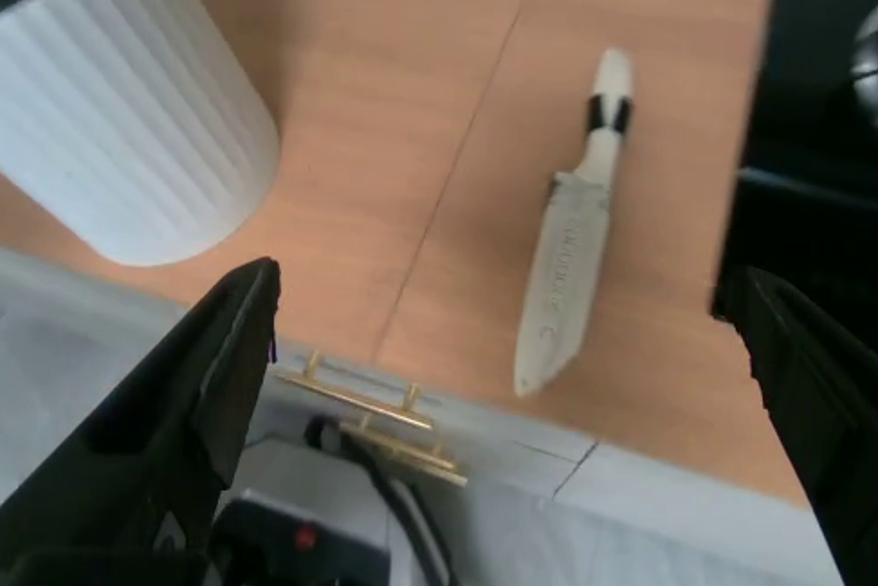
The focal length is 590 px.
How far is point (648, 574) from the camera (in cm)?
100.2
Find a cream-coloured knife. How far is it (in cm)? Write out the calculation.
Location: (577, 233)
Endpoints: (542, 216), (605, 231)
Size in pixels = √((605 - 542)² + (231 - 216)²) = 65 px
Actual size ≈ 4.3 cm
Depth = focal length · actual size / size in pixels = 590 · 4.3 / 65 = 39.0 cm
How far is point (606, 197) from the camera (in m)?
0.401
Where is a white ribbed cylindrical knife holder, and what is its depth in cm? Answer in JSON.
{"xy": [87, 105], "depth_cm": 29.1}
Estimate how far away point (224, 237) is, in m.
0.416
